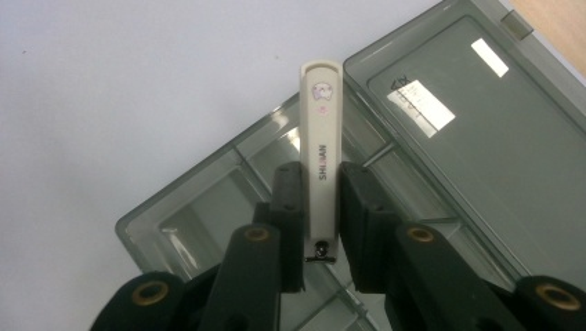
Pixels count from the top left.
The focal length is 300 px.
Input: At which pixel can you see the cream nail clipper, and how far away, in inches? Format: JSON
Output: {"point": [319, 162], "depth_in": 3.3}
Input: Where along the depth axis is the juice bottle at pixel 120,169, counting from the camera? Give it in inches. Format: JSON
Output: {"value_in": null}
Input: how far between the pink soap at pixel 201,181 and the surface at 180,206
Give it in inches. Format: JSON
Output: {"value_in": null}
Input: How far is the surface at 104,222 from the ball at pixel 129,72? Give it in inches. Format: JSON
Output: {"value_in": null}
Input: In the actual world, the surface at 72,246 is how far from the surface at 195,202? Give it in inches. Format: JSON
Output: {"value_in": 2.9}
